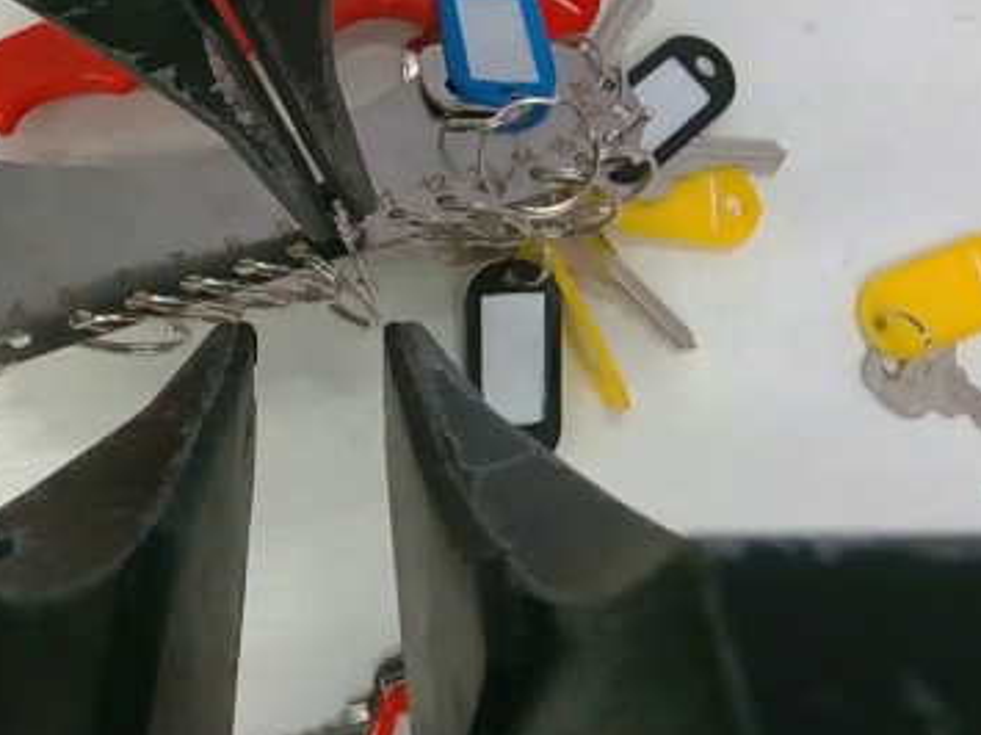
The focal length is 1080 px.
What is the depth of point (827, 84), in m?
0.268
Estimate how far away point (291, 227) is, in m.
0.196
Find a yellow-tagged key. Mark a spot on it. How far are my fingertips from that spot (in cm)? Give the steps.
Where the fingertips would meet: pixel (321, 341), depth: about 14.9 cm
Yellow-tagged key: pixel (957, 291), depth: about 26.0 cm
Forward = object depth - fingertip depth = 26.0 - 14.9 = 11.1 cm
Right of the fingertips: about 15.3 cm
Down from the fingertips: about 0.1 cm
Total distance = sqrt(forward^2 + right^2 + down^2) = sqrt(11.1^2 + 15.3^2 + 0.1^2) = 18.9 cm
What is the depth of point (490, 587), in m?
0.061
